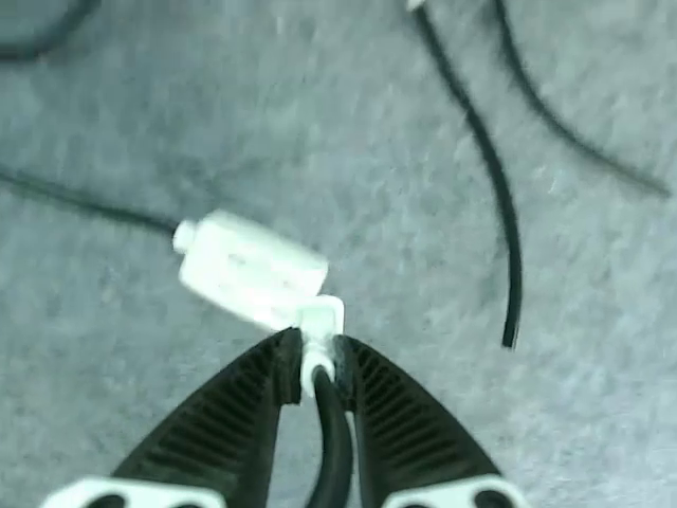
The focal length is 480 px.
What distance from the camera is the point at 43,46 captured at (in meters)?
0.161

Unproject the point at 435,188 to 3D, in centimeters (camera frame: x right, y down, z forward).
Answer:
(3.1, -2.4, 17.3)

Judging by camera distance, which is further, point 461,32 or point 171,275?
point 171,275

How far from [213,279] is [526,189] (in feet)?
0.384

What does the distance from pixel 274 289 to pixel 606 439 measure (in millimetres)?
161

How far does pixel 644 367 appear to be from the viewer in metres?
0.197

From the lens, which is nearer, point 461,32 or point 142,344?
point 461,32

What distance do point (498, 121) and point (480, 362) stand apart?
0.317 feet

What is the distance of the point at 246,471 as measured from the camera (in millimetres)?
82

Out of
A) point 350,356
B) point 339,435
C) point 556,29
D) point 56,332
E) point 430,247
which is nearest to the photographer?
point 339,435

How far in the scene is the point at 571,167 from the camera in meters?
0.169

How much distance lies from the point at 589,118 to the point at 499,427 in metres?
0.132

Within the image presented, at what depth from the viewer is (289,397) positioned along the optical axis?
0.116 metres

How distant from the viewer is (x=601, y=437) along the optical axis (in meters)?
0.210

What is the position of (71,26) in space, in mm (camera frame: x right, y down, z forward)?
(-93, -76, 159)

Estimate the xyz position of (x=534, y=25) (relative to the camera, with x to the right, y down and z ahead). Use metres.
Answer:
(0.059, -0.073, 0.154)

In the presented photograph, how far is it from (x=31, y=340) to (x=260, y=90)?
0.145 meters

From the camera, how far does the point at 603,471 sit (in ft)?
0.716

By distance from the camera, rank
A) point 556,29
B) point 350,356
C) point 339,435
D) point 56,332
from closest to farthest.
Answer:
point 339,435 < point 350,356 < point 556,29 < point 56,332

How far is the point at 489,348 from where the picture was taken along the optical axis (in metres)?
0.196

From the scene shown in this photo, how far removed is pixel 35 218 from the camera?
0.183 metres

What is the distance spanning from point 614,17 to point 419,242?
0.096 m

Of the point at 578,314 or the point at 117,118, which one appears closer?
the point at 117,118
